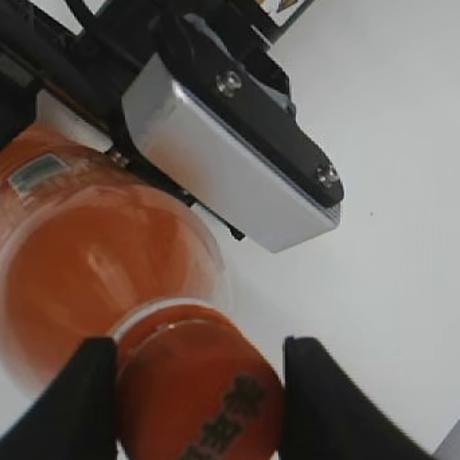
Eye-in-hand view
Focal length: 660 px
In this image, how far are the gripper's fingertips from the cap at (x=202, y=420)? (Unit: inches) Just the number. 0.6
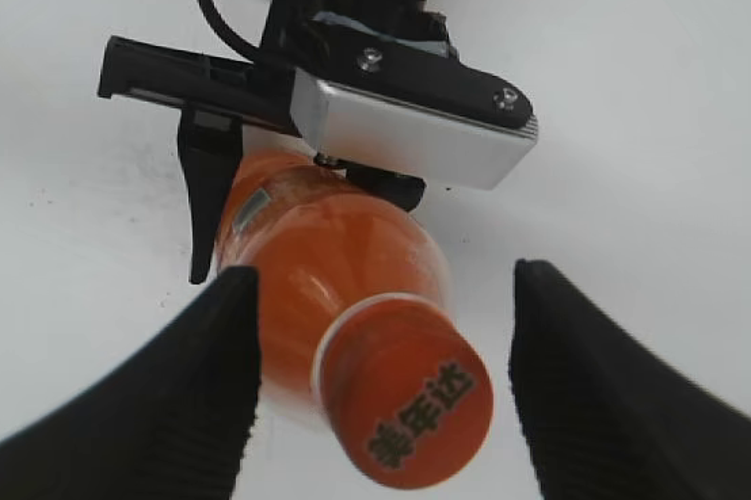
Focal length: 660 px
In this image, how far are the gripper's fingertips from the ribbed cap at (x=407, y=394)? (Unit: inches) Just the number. 0.6
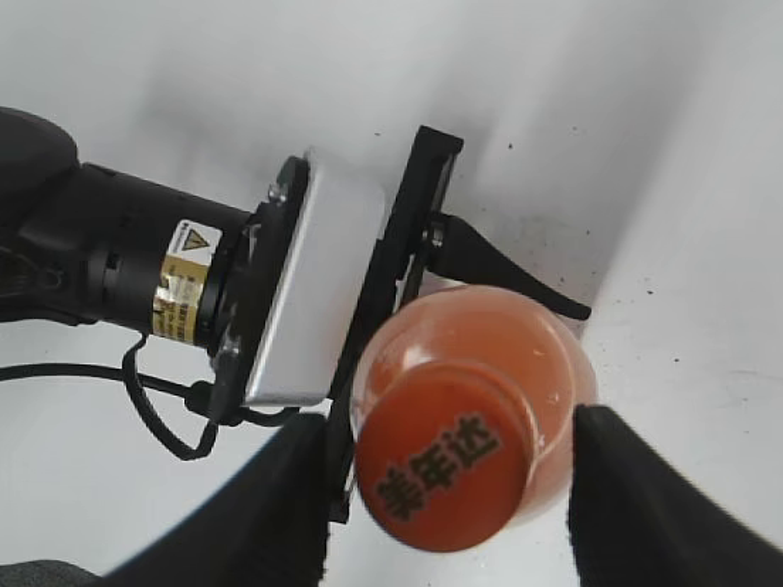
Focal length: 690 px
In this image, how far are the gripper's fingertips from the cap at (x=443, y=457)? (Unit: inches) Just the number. 0.5
